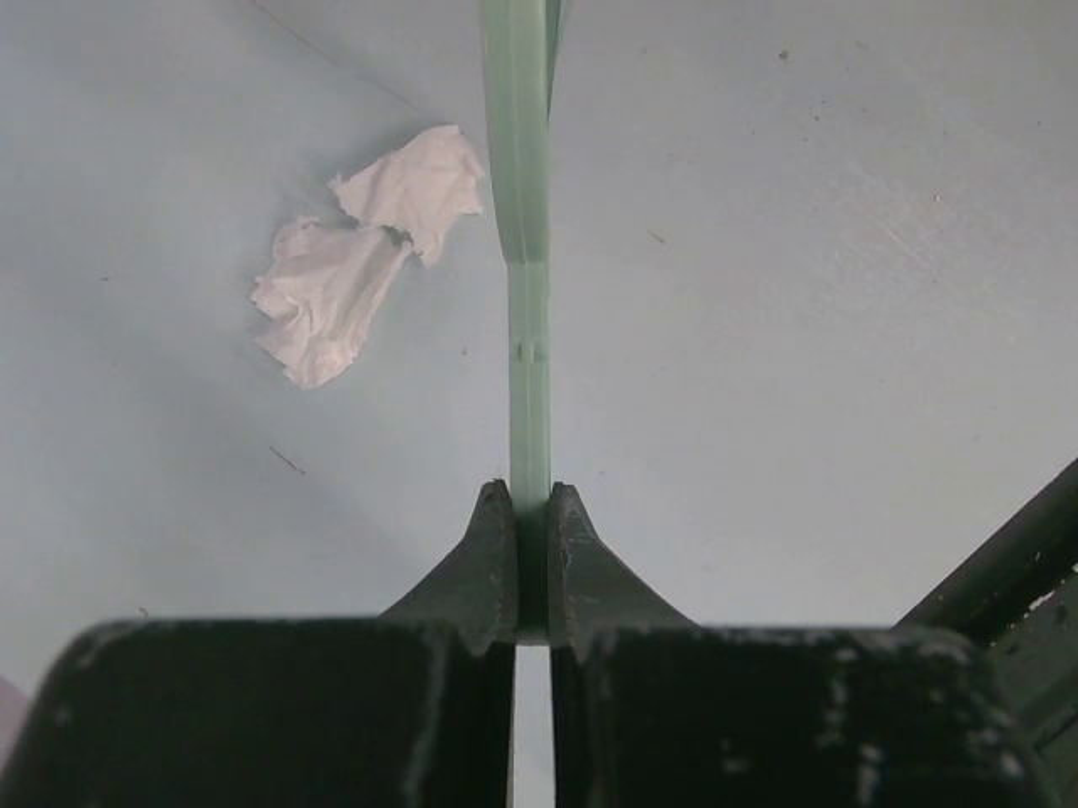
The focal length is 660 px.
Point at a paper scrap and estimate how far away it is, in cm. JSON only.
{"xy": [324, 287], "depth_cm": 34.0}
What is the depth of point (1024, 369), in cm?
32.7
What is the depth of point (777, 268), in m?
0.33
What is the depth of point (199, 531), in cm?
38.5
